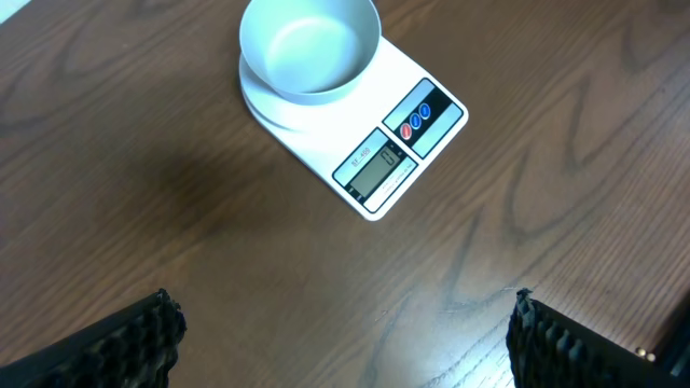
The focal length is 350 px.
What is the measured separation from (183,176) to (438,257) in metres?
0.267

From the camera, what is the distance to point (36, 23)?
39.5cm

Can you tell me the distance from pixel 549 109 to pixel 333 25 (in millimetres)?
242

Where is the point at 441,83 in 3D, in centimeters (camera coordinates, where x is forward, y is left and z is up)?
(37.7, -10.1, 11.9)

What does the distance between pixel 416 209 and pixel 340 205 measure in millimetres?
76

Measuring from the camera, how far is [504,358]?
31.7 cm

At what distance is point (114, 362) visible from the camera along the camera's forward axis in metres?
0.073

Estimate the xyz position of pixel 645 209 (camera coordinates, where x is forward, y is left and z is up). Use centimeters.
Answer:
(34.6, -29.7, -1.6)

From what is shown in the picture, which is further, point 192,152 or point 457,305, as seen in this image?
point 192,152

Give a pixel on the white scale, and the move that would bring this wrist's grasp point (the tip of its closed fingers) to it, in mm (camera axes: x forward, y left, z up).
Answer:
(404, 146), offset (249, -57, 81)

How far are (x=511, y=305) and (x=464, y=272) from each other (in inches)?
2.08

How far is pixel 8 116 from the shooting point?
37.1cm

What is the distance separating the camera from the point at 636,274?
1.090 feet

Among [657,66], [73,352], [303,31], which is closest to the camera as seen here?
[73,352]

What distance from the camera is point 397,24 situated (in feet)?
1.290

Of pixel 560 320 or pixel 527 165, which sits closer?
pixel 560 320

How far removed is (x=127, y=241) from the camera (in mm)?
342

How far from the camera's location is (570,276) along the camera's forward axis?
13.08 inches

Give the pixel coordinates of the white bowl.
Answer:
(309, 49)
